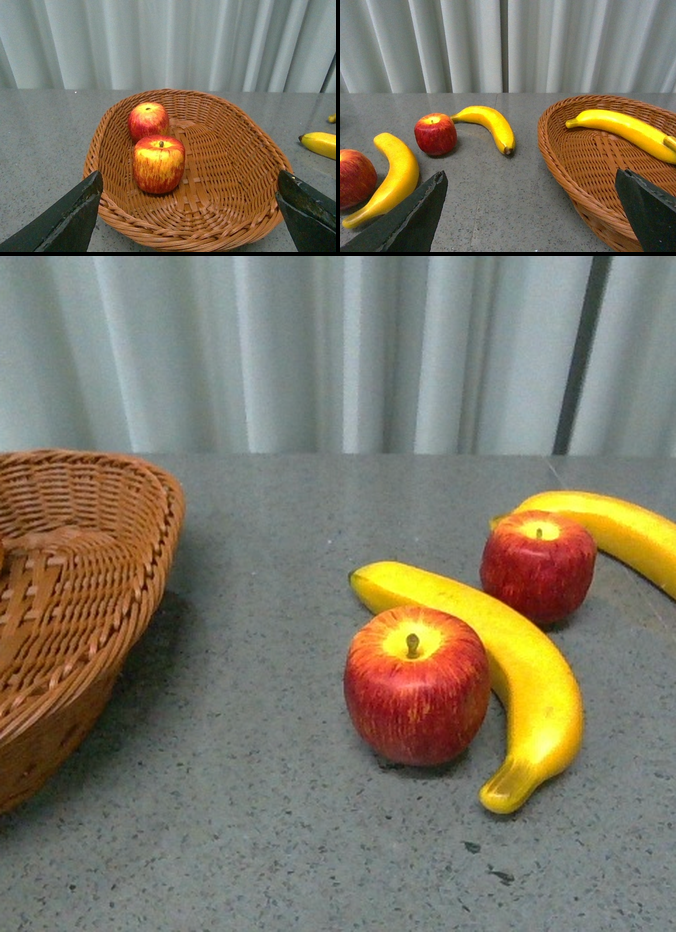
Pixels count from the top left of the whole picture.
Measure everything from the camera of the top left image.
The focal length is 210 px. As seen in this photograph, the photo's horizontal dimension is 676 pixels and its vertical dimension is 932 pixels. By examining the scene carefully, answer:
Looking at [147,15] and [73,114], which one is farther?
[147,15]

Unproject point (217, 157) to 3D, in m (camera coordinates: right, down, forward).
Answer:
(0.080, 0.046, 0.338)

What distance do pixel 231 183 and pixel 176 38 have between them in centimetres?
45.5

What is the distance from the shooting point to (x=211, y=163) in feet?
1.078

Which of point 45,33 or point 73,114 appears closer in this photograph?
point 73,114

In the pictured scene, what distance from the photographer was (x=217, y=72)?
642 millimetres

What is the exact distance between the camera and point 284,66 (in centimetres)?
62.0

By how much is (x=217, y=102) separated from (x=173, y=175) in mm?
213

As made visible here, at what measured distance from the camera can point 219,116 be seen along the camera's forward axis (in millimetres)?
402

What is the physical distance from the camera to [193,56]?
63.8 centimetres

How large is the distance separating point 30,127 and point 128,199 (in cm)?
32.1

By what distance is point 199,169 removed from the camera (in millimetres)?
315

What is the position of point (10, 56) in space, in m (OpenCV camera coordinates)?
(-0.460, -0.211, 0.605)

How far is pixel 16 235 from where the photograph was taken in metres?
0.062

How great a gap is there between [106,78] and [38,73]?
0.212 m

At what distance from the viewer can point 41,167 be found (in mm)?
333

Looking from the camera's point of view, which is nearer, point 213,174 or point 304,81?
point 213,174

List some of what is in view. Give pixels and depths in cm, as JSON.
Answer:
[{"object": "wicker basket", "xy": [237, 168], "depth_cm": 31.3}]
